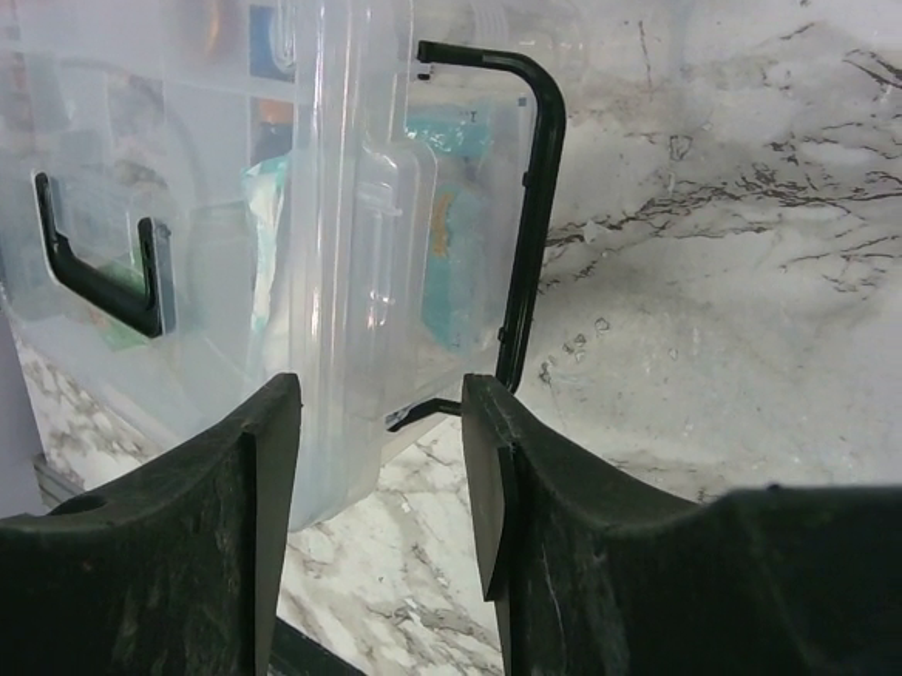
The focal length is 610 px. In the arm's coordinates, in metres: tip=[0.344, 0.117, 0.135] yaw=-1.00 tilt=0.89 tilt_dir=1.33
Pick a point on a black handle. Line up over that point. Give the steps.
Black handle: at (135, 309)
Going straight down, the gripper lands at: (588, 288)
Offset right in the picture ≈ -0.094 m
Offset up in the picture ≈ 0.005 m (as if seen from straight overhead; perspective puts the point's pixel below the landing spot)
Picture right, in the arm's axes = (cos(yaw), sin(yaw)) = (cos(-1.00), sin(-1.00)) = (0.540, -0.841)
Picture up, in the arm's axes = (-sin(yaw), cos(yaw)) = (0.841, 0.540)
Move = offset right · picture right + offset up · picture up = -0.094 · (0.540, -0.841) + 0.005 · (0.841, 0.540) = (-0.047, 0.082) m
Target = tip + move = (0.344, 0.117) + (-0.047, 0.082) = (0.297, 0.199) m
Length of the move = √((-0.047)² + 0.082²) = 0.095 m
Lined up before the move (within 0.02 m)? 0.095 ≥ 0.02, so no
